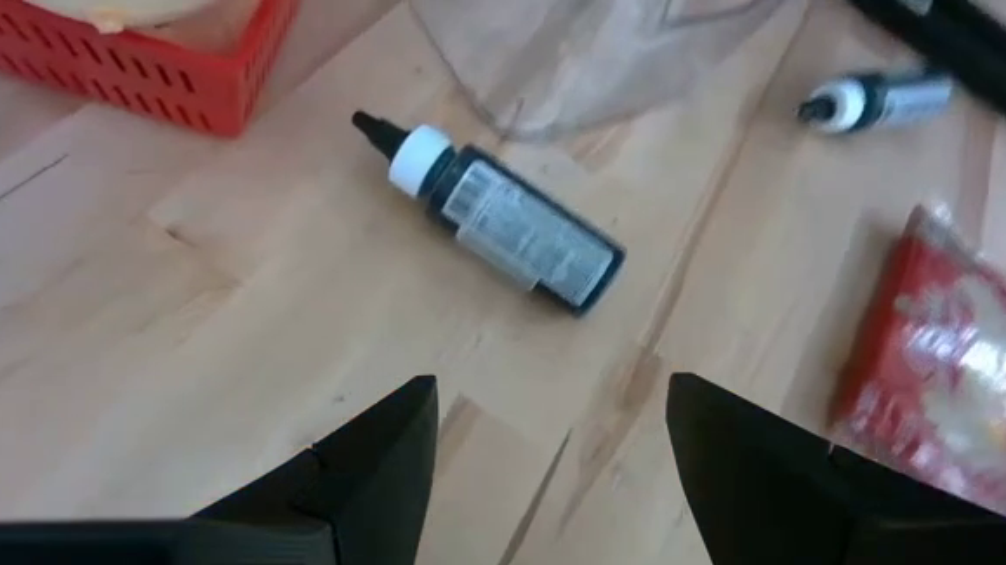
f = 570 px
Measured along its longest side, the small bottle seen at (560,258) is about 12 centimeters.
From the image, the width of the small bottle seen at (560,258) is estimated at 3 centimeters.
